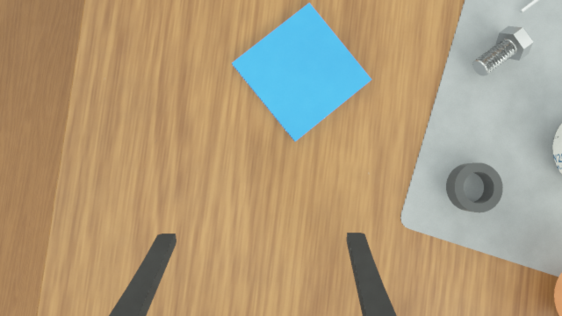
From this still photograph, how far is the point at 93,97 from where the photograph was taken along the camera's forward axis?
1.388 feet

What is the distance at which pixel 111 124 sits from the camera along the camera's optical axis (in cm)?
42.3

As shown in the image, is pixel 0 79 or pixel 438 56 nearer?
pixel 438 56

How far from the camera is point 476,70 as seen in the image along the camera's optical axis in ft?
1.443

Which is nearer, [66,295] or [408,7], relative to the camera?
[66,295]

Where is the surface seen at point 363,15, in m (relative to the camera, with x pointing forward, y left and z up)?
(0.446, -0.087, 0.152)

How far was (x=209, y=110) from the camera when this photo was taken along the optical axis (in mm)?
430

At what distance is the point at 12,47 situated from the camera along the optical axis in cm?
118.1

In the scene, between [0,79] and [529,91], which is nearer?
[529,91]

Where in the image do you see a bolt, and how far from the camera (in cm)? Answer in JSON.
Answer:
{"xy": [504, 49], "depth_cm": 42.8}

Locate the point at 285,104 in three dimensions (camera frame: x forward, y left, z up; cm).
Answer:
(42.9, -0.4, 5.4)

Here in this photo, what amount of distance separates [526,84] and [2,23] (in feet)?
4.313

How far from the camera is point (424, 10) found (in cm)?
45.1

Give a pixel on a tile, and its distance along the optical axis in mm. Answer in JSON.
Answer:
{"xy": [301, 72], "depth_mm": 432}

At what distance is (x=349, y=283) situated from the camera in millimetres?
431

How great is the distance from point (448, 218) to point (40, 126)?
113.6 centimetres

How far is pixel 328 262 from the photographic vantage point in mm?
431

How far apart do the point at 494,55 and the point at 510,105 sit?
6.1cm

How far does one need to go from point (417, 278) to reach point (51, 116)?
1.110m
